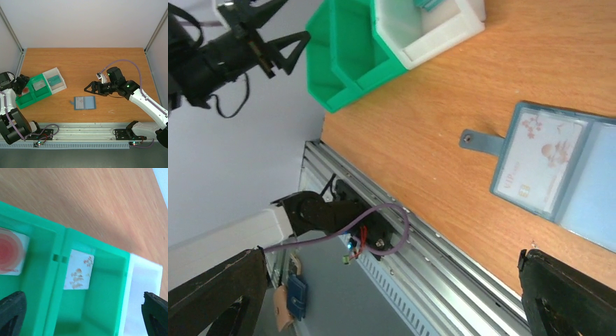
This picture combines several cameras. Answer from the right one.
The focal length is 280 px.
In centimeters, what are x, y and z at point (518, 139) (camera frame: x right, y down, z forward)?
(13.1, -2.7, 27.8)

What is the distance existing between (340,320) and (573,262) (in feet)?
1.659

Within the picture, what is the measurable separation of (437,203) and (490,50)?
0.203 metres

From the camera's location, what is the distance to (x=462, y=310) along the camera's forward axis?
34.5cm

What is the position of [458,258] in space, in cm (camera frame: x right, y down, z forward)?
(9.0, 12.1, 35.7)

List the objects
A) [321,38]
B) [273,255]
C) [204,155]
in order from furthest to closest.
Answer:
[273,255] → [204,155] → [321,38]

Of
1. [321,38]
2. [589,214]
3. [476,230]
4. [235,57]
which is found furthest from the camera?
[321,38]

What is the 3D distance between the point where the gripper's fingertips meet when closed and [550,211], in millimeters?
219

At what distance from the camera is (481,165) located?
1.070 ft

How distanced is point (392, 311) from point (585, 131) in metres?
0.384

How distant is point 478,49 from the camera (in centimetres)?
32.7

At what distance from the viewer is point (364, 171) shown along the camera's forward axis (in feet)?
1.731

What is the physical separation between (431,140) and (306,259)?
1.740 ft

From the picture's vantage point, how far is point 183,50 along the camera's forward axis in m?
0.368

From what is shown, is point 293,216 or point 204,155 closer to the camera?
point 293,216

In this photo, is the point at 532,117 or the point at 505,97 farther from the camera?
the point at 505,97

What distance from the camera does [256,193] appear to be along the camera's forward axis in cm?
73.2

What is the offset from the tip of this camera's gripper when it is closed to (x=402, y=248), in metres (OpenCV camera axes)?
(0.020, 0.097, 0.340)

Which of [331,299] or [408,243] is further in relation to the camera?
[331,299]

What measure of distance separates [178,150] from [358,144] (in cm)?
39.7

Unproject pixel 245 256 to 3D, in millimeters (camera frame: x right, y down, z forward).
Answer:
(-45, 28, 85)

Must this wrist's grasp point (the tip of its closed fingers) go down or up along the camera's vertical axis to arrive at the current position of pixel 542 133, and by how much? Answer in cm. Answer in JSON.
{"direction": "up", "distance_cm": 6.5}

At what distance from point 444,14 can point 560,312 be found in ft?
1.254

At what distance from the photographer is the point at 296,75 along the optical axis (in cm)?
65.2

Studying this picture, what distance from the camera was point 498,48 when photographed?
12.11 inches

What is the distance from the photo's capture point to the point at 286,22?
599mm

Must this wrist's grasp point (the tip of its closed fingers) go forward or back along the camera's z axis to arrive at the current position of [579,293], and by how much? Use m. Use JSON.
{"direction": "back", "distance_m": 0.032}
